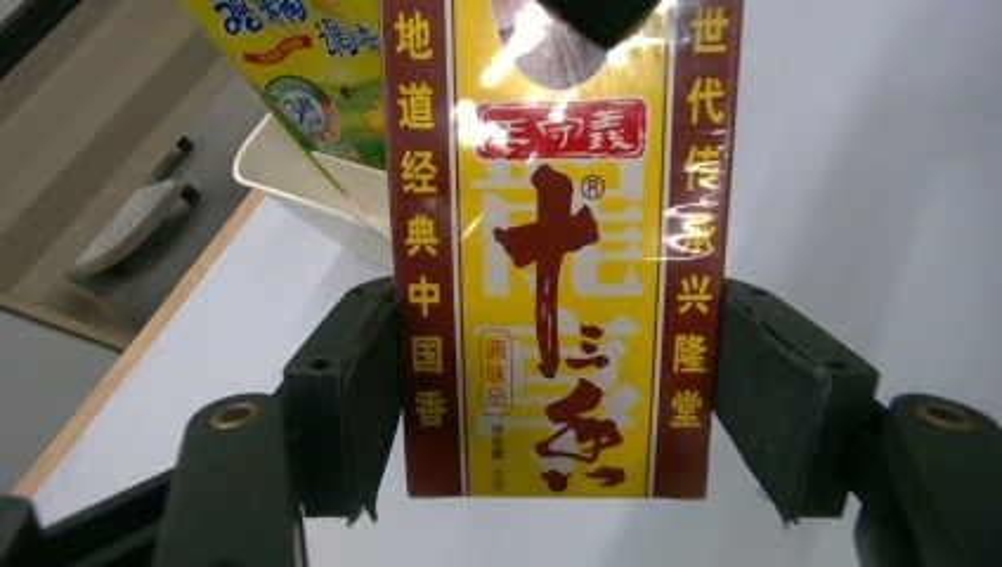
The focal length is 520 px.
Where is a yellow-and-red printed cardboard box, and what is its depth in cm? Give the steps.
Pixel: (561, 135)
Edge pixels: (395, 249), (724, 249)
Apparent span = 724 - 395 = 329 px
Physical span ≈ 5.3 cm
Depth = focal length × physical span / apparent span = 520 × 5.3 / 329 = 8.4 cm
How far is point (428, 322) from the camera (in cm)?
8.5
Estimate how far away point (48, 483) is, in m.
0.36
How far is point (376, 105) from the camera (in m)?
0.27
